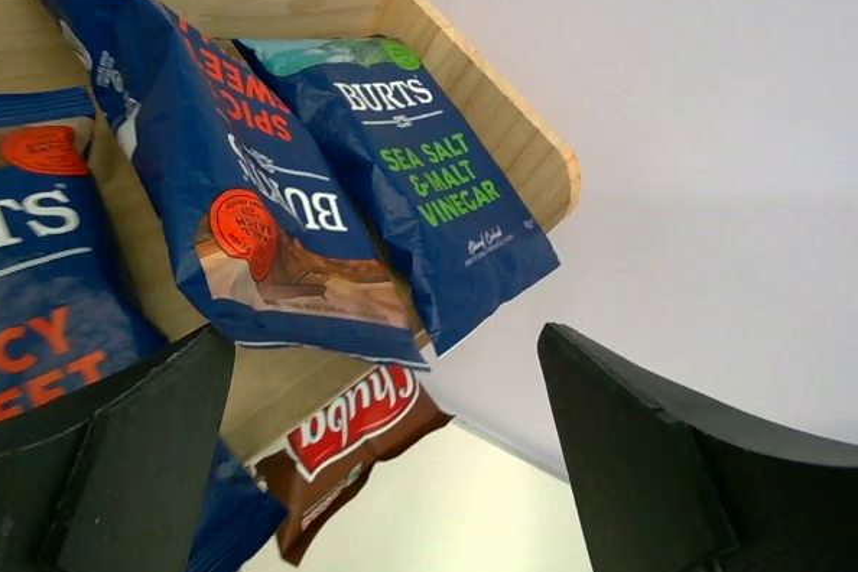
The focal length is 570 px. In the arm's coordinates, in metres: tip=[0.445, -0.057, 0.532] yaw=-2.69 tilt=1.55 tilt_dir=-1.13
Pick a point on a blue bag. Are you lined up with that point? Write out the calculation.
Blue bag: pixel (38, 319)
Where the gripper would land, going straight down: (277, 453)
Offset right in the picture: about -0.088 m
Offset up in the picture: about 0.013 m
Picture right, in the arm's axes = (cos(yaw), sin(yaw)) = (cos(-2.69), sin(-2.69)) = (-0.900, -0.436)
Picture up, in the arm's axes = (-sin(yaw), cos(yaw)) = (0.436, -0.900)
Move = offset right * picture right + offset up * picture up = -0.088 * (-0.900, -0.436) + 0.013 * (0.436, -0.900) = (0.085, 0.027) m
Goal = tip + move = (0.445, -0.057) + (0.085, 0.027) = (0.530, -0.030) m
Length of the move = sqrt(0.085^2 + 0.027^2) = 0.089 m
Lined up (within 0.02 m)? 0.089 >= 0.02, so no
